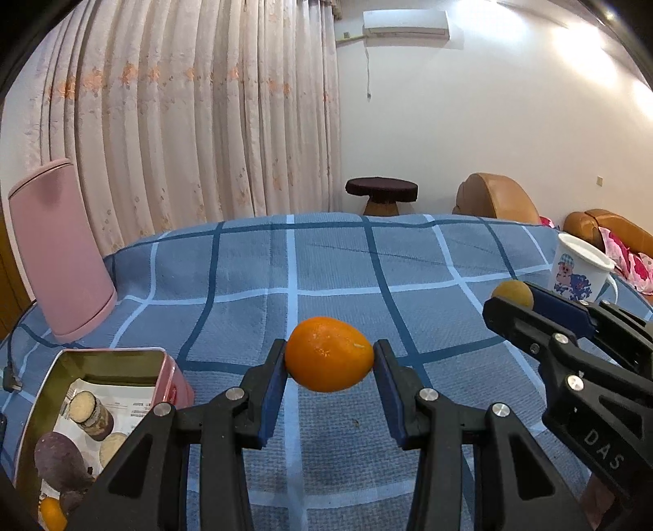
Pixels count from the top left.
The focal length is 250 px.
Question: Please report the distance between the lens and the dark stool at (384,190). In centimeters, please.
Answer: Roughly 185.7cm from the viewpoint.

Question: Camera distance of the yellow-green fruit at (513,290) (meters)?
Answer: I'd say 0.108m.

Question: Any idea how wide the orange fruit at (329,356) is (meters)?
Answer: 0.036m

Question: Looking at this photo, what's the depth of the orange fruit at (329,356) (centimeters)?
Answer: Looks like 9.8cm.

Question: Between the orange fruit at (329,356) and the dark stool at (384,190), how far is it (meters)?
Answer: Close to 1.959m.

